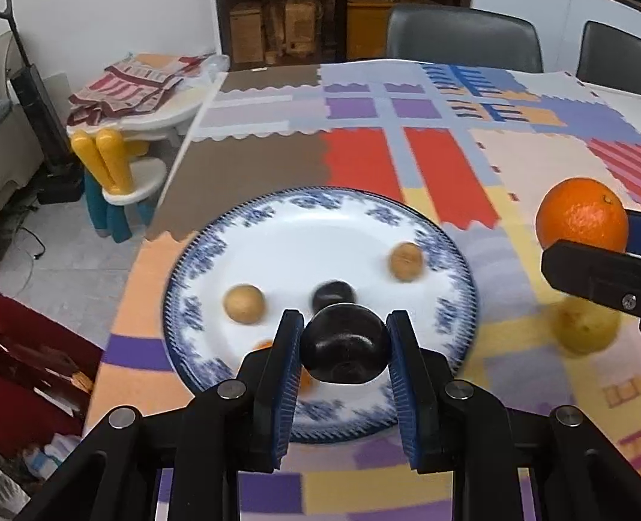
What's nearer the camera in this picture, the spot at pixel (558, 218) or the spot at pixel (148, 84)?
The spot at pixel (558, 218) is closer.
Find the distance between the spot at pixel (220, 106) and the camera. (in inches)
19.2 in from the camera.
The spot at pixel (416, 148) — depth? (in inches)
15.4 in from the camera.
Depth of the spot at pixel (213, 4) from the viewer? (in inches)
38.3 in.
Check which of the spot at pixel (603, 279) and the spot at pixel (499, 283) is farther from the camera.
the spot at pixel (499, 283)
